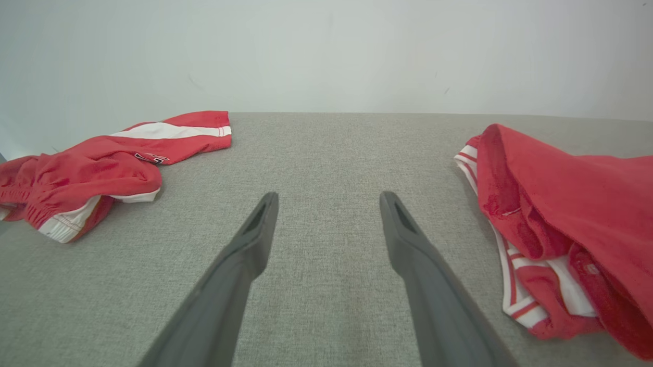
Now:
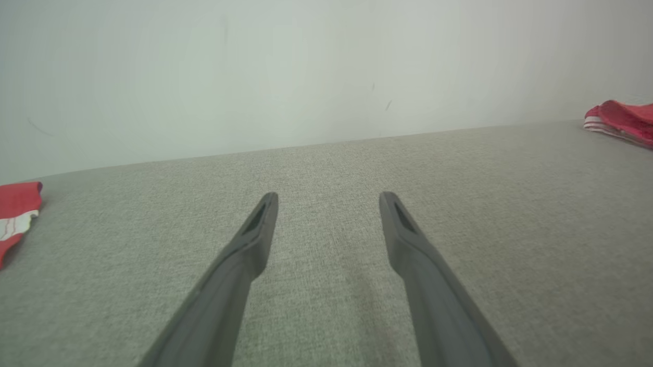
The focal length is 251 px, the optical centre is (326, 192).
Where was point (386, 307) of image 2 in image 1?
[425, 180]
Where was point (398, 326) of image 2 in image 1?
[430, 186]
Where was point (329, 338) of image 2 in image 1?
[397, 185]
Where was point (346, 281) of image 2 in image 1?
[407, 169]
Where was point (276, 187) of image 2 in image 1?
[366, 130]
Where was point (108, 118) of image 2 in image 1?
[241, 80]
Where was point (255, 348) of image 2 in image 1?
[364, 183]
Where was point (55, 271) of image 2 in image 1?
[258, 151]
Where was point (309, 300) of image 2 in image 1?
[388, 173]
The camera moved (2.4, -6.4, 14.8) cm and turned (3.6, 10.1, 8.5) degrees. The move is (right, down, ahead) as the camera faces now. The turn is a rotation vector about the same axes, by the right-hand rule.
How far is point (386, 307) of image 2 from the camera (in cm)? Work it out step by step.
In image 1: (425, 180)
Lens distortion: small
Without the rotation = (425, 180) rotated by (-3.6, -10.1, -8.5) degrees = (375, 185)
Parallax in y = 185 - 307 = -122 px
Pixels from centre = 185 - 192 = -7 px
Depth = (focal length × move down - pixels from centre × move ahead) / parallax = (251 × (-6.4) - (-7) × 14.8) / (-122) = (-1606.4 - (-103.6)) / (-122) = -1502.8 / (-122) = 12.3 cm
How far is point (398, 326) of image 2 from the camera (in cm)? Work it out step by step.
In image 1: (430, 186)
Lens distortion: small
Without the rotation = (430, 186) rotated by (-3.6, -10.1, -8.5) degrees = (381, 190)
Parallax in y = 190 - 326 = -136 px
Pixels from centre = 190 - 192 = -2 px
Depth = (focal length × move down - pixels from centre × move ahead) / parallax = (251 × (-6.4) - (-2) × 14.8) / (-136) = (-1606.4 - (-29.6)) / (-136) = -1576.8 / (-136) = 11.6 cm
